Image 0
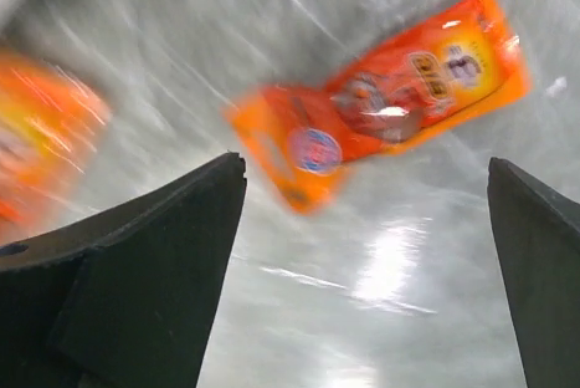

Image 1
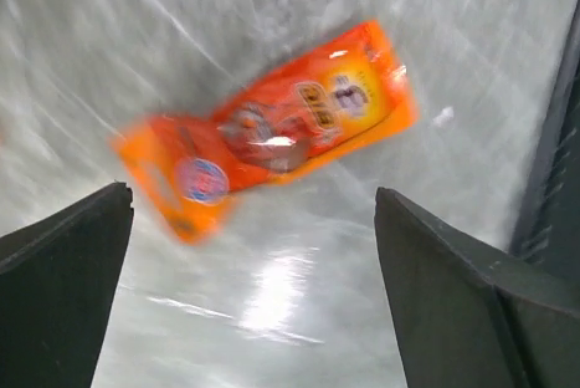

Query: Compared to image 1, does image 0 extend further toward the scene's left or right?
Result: left
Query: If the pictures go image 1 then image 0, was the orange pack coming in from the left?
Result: yes
